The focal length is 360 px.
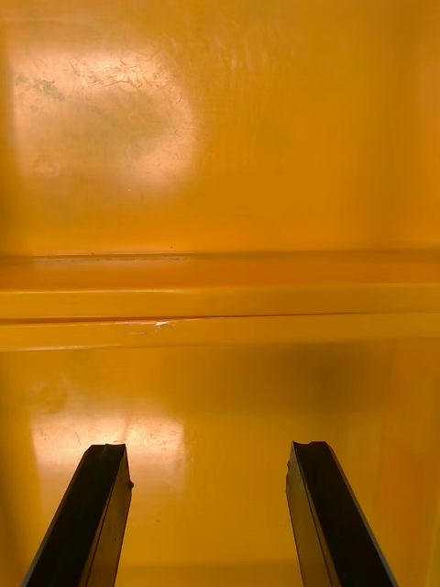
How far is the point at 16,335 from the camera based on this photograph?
0.182m

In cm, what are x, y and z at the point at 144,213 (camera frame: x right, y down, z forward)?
(-4.2, -4.5, 22.8)

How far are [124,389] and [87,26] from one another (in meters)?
0.229

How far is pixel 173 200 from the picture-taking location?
0.227 meters

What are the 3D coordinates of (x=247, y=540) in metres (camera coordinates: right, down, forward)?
(0.030, 0.214, 0.298)

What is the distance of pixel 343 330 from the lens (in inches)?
7.15

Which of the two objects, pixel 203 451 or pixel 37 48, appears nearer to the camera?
pixel 37 48

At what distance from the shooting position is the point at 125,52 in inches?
8.06

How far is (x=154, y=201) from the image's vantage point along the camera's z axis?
0.227 m

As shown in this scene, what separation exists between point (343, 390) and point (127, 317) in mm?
171

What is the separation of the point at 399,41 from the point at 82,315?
0.763ft

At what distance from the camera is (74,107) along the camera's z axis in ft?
0.696

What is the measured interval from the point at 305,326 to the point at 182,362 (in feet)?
0.347

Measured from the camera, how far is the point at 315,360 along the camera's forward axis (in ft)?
0.836

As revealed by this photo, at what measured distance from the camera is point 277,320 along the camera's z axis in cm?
18.0

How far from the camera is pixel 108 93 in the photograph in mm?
210

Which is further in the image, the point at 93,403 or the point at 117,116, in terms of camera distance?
the point at 93,403

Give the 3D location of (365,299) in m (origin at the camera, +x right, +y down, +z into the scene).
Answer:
(0.076, 0.007, 0.177)

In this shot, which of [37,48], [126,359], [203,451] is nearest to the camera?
[37,48]

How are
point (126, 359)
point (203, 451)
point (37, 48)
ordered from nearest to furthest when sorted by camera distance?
point (37, 48) → point (126, 359) → point (203, 451)

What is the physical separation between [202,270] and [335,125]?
11.9 cm

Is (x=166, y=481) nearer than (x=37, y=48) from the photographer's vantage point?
No

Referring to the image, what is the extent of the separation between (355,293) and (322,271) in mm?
29
